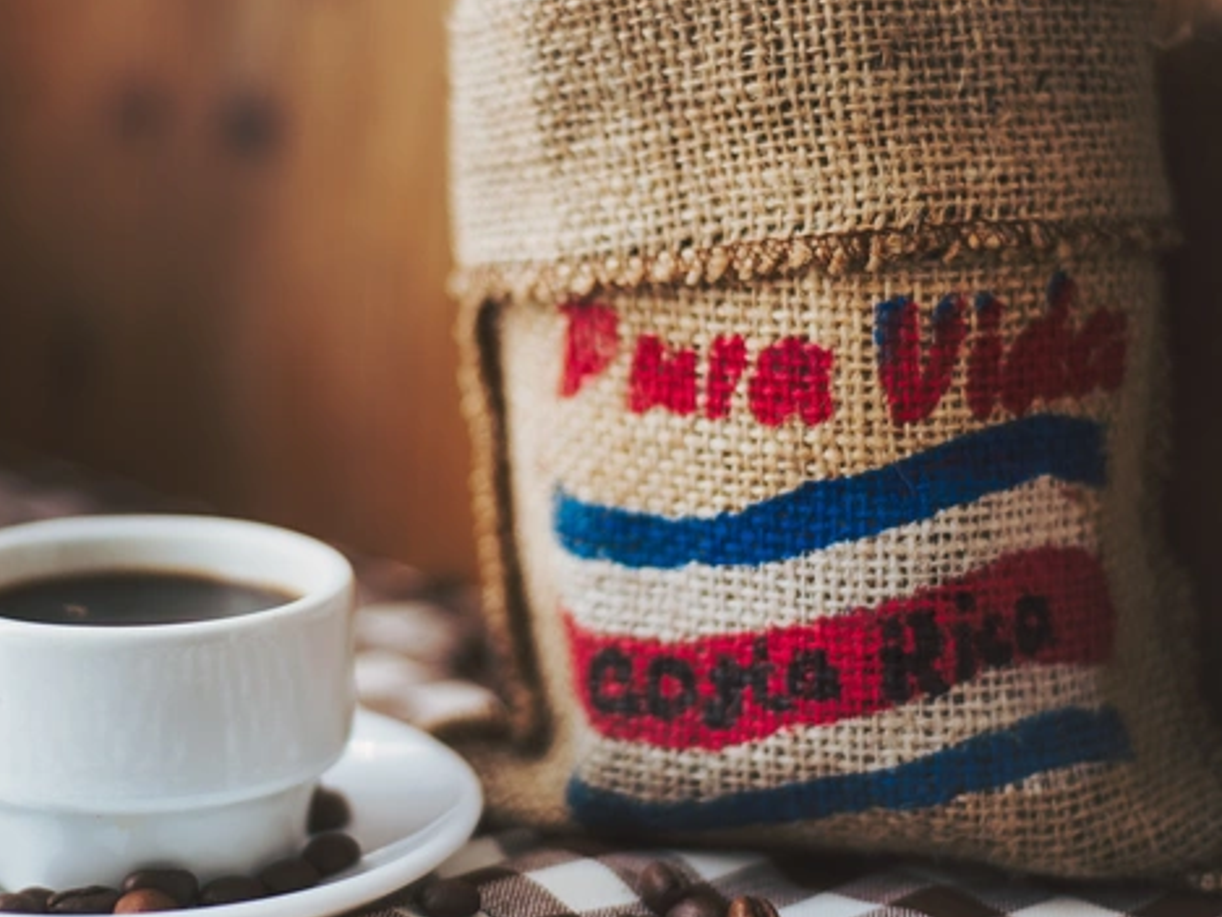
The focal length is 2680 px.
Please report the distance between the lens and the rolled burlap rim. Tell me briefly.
I'd say 18.7 inches.

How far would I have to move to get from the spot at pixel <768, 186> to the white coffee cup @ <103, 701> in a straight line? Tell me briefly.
Around 5.8 inches, point to point.

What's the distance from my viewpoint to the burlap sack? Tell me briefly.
I'd estimate 18.8 inches.

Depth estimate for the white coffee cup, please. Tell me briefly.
Approximately 17.9 inches.

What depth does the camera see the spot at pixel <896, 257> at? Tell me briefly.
Close to 18.5 inches.

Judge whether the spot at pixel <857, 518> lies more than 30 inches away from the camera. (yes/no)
No

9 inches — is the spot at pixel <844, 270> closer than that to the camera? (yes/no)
No

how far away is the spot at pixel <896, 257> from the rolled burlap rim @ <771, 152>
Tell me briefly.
It comes to 1.1 inches.

